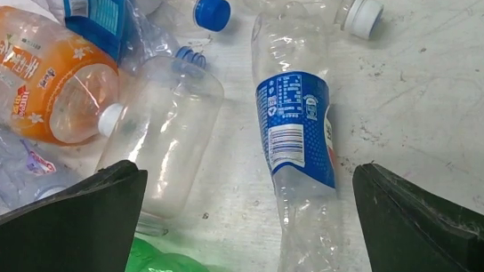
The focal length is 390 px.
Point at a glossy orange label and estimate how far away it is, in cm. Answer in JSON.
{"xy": [10, 61], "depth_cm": 34.6}
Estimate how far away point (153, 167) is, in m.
0.279
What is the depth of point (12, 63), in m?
0.343
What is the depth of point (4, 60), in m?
0.351
